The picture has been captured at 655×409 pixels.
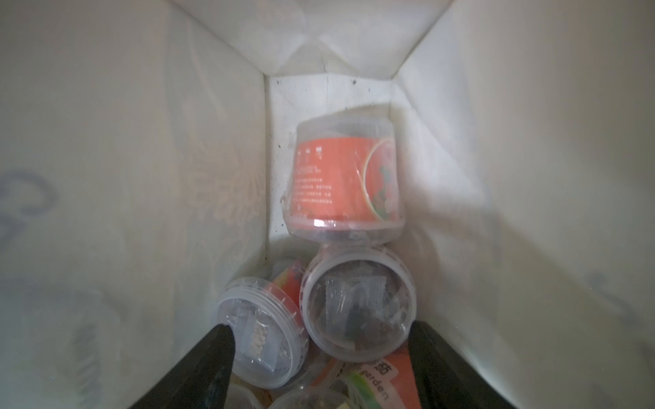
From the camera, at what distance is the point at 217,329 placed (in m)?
0.086

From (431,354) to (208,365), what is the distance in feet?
0.244

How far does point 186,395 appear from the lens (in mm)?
63

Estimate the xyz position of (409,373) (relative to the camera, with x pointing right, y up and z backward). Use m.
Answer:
(0.053, -0.094, -0.136)

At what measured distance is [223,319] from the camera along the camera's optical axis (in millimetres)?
161

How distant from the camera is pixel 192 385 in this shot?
0.217 ft

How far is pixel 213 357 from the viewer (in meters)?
0.078

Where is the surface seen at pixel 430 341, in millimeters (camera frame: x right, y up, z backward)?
(38, -45, -80)

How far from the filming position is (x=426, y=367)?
3.24 inches

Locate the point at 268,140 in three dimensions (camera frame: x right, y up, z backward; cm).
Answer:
(-4.5, 5.1, -19.8)

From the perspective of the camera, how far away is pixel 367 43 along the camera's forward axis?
0.120 metres

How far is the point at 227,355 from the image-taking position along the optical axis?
0.295 ft

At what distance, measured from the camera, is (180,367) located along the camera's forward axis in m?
0.069

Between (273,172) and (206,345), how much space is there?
0.143 metres
